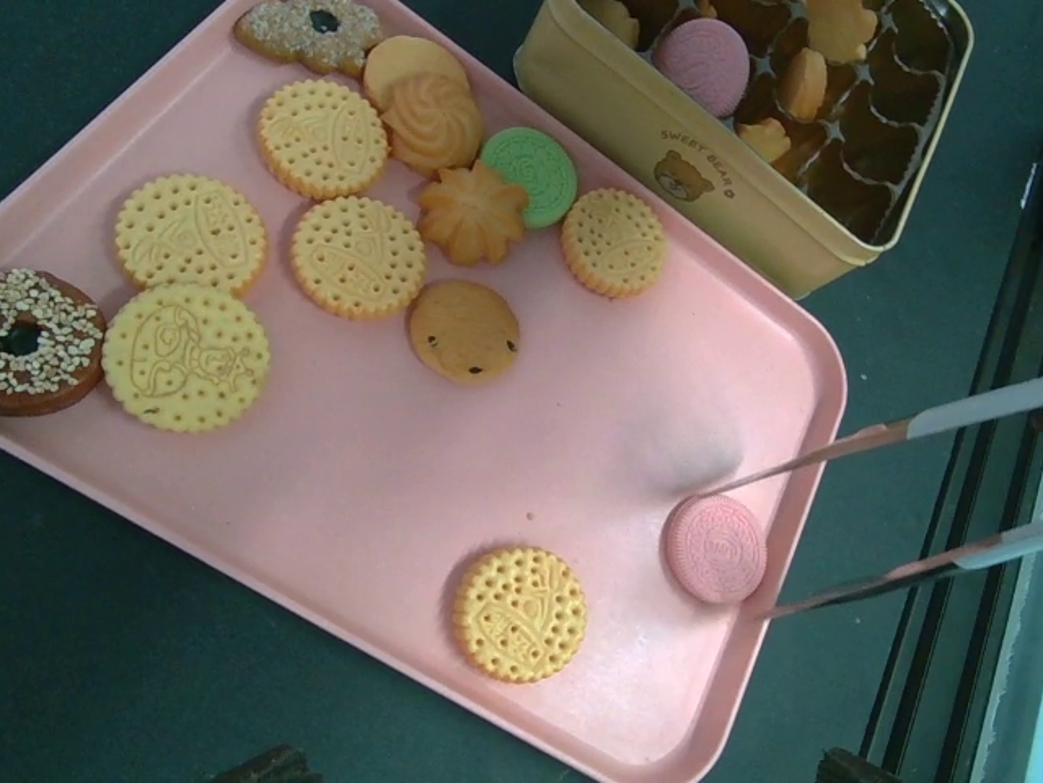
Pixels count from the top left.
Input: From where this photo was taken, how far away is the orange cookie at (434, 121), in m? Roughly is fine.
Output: The orange cookie at (434, 121) sits about 0.28 m away.
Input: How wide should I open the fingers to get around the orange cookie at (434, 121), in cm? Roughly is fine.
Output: Maybe 4 cm.
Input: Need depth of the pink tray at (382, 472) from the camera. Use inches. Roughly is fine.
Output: 10 in from the camera.
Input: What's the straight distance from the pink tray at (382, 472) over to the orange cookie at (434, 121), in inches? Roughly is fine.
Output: About 5 in.
